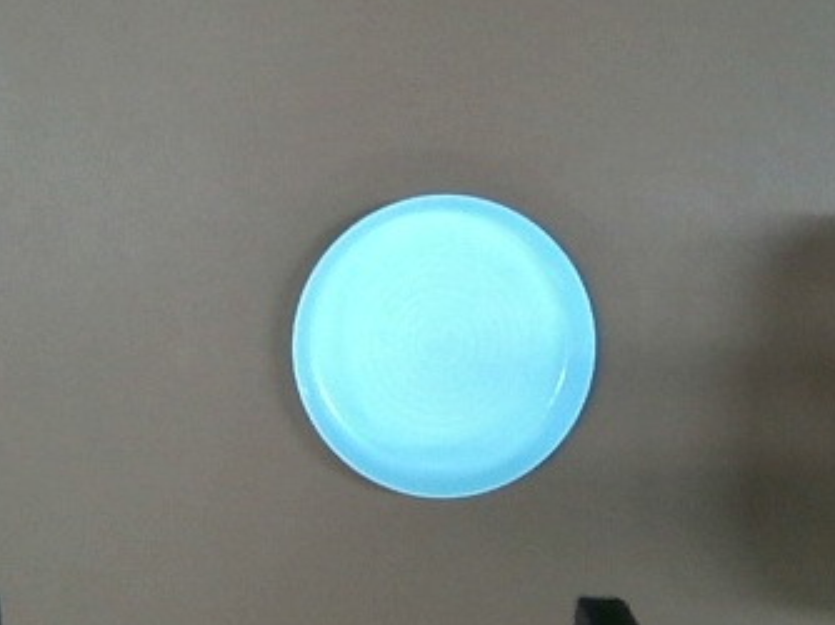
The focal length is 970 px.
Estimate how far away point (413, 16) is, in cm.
60.8
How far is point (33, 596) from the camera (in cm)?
60.4
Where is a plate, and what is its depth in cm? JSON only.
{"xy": [441, 341], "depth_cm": 60.6}
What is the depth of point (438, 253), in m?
0.605
